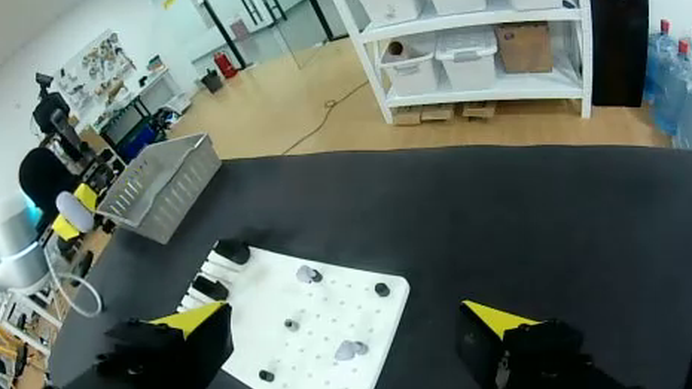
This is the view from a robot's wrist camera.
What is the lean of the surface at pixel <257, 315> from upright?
90 deg
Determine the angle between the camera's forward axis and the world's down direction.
49 deg
